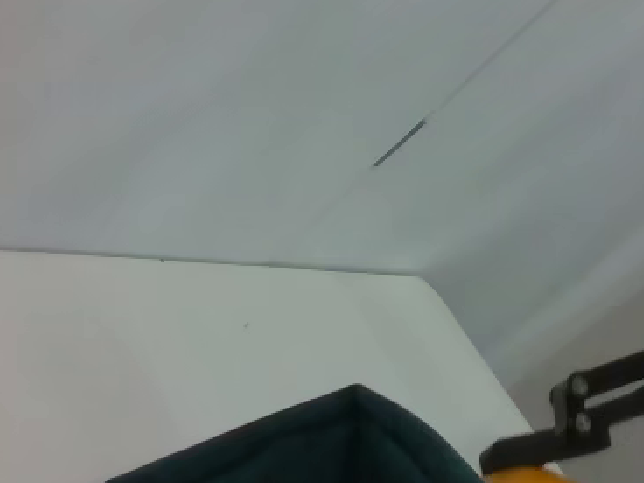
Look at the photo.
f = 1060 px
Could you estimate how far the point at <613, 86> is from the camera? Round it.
77 centimeters.
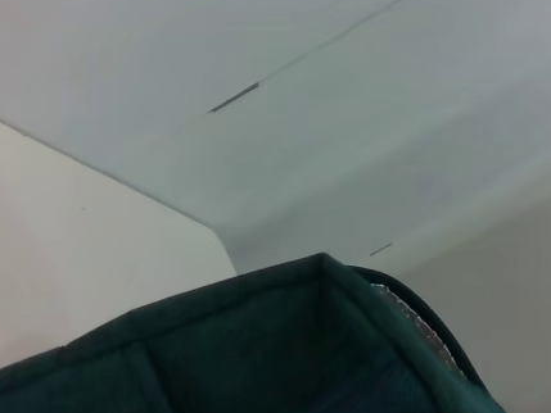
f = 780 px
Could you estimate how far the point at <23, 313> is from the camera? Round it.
43 centimeters.
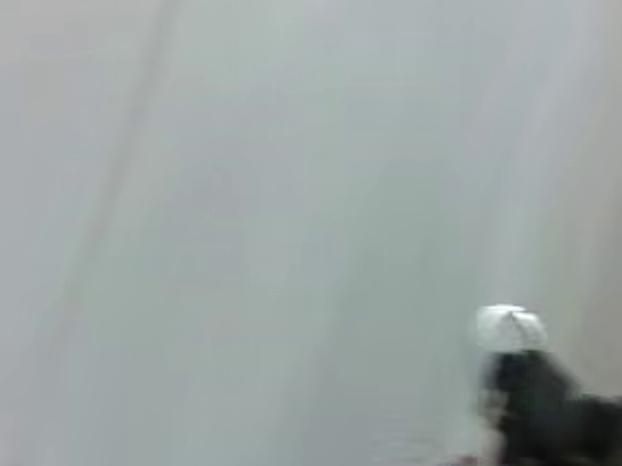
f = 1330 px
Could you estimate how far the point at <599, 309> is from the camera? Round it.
161 centimeters.
